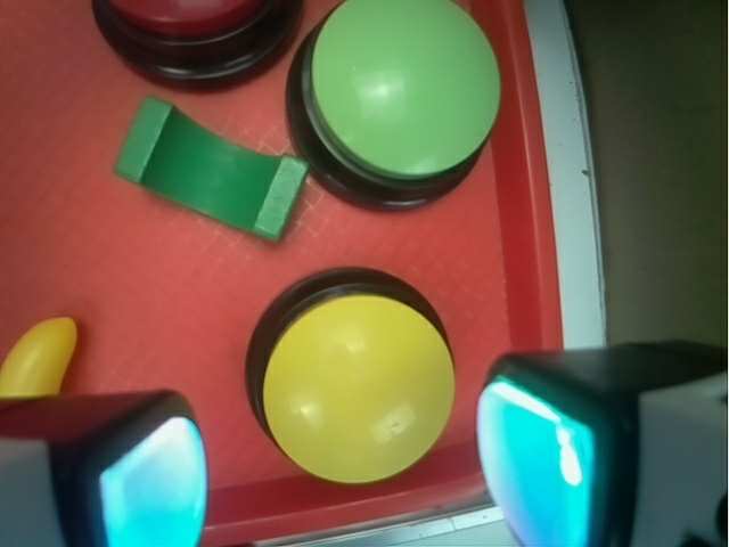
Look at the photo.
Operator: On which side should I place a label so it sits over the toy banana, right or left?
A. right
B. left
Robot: B
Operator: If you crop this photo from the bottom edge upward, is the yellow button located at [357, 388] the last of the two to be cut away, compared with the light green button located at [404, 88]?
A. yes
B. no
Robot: B
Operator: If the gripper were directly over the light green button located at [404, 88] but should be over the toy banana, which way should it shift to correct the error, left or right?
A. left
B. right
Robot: A
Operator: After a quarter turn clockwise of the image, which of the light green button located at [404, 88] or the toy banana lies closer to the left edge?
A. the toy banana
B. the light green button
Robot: A
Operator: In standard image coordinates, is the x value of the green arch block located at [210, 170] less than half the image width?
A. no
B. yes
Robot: B
